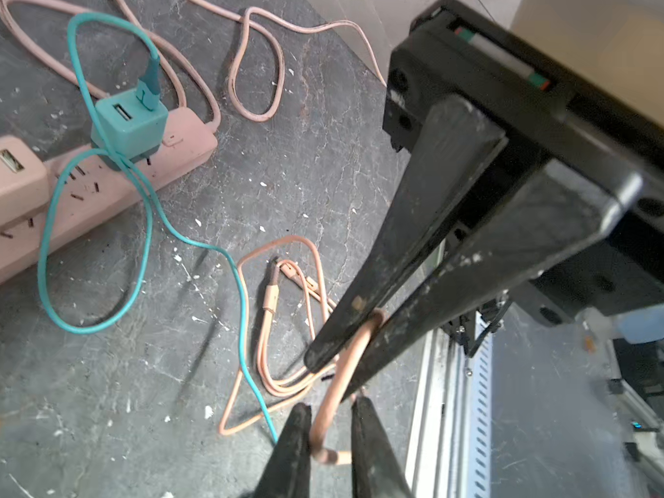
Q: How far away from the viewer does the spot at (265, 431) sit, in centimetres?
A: roughly 26.4 cm
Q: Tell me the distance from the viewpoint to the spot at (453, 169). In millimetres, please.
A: roughly 81 mm
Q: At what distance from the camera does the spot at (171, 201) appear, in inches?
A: roughly 11.2 in
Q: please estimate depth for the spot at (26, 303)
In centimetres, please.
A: roughly 20.5 cm
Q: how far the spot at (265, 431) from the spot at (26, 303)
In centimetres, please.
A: roughly 18.3 cm
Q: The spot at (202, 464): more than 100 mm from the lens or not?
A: yes
